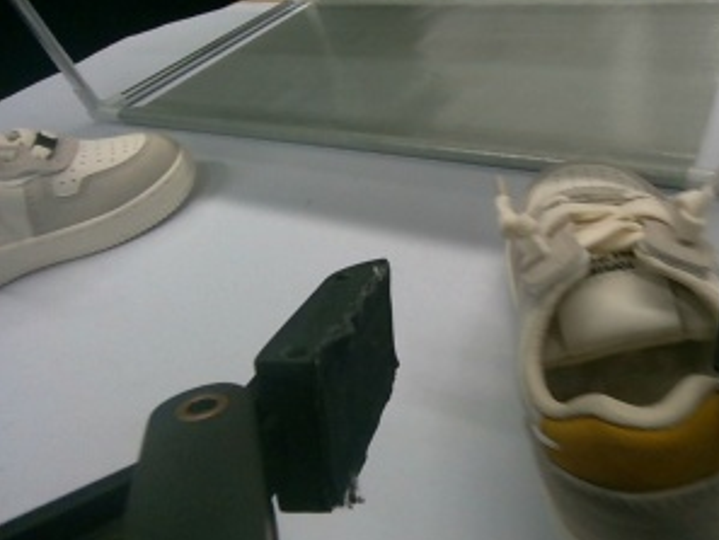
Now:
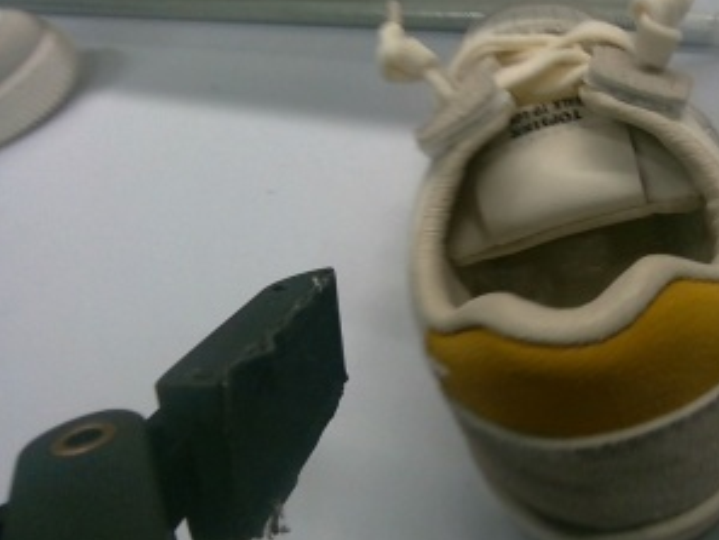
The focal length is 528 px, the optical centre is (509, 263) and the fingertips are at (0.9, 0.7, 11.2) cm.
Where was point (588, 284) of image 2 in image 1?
[633, 385]
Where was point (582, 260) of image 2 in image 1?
[626, 367]
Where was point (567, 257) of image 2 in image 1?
[614, 365]
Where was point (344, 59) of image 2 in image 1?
[417, 185]
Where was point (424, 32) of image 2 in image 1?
[487, 167]
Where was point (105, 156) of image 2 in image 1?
[217, 254]
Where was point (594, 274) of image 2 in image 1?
[636, 379]
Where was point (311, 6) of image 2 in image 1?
[391, 139]
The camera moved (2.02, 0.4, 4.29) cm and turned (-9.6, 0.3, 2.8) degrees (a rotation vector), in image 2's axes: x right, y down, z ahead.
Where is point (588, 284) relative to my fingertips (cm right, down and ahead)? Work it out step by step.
In image 1: (633, 385)
Lens distortion: small
Corrected for the turn = (633, 385) rotated by (9.6, -0.3, -2.8) degrees = (631, 288)
Shift in x = 631 - 588 = 43 px
Pixels from centre = 631 - 509 = 122 px
Depth = (focal length * move right - pixels from centre * move ahead) / shift = (528 * 2.02 - 122 * 4.29) / 43 = (1066.56 - 523.38) / 43 = 543.18 / 43 = 12.6 cm
Right of the camera = (x - centre x) * depth / focal length = (588 - 509) * 12.6 / 528 = 1.9 cm
Down from the camera = (y - centre y) * depth / focal length = (284 - 263) * 12.6 / 528 = 0.5 cm
Offset = (right, down, depth) - fingertips = (1.9, 0.5, 12.6) - (0.9, 0.7, 11.2) = (1.0, -0.2, 1.4) cm
Between the fingers? maybe
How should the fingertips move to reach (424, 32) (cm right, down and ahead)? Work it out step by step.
In image 1: (487, 167)
Lens distortion: small
Corrected for the turn = (487, 167) rotated by (9.6, -0.3, -2.8) degrees = (476, 73)
Shift in x = 476 - 424 = 52 px
Pixels from centre = 476 - 509 = -33 px
Depth = (focal length * move right - pixels from centre * move ahead) / shift = (528 * 2.02 - (-33) * 4.29) / 52 = (1066.56 - (-141.57)) / 52 = 1208.13 / 52 = 23.2 cm
Right of the camera = (x - centre x) * depth / focal length = (424 - 509) * 23.2 / 528 = -3.7 cm
Down from the camera = (y - centre y) * depth / focal length = (32 - 263) * 23.2 / 528 = -10.2 cm
Offset = (right, down, depth) - fingertips = (-3.7, -10.2, 23.2) - (0.9, 0.7, 11.2) = (-4.6, -10.9, 12.0) cm
Between the fingers? no
